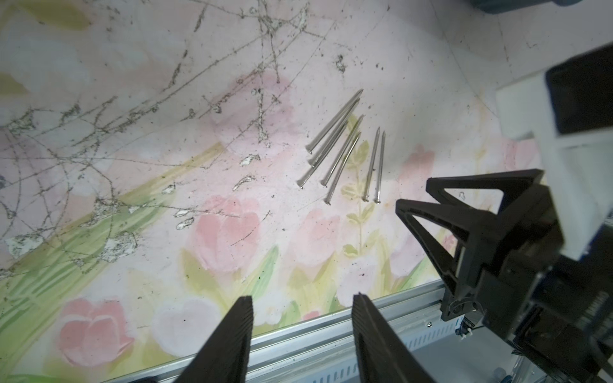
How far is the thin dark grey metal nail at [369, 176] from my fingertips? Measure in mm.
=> 169 millimetres
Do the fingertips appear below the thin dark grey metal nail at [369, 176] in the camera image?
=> yes
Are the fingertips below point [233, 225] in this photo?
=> yes
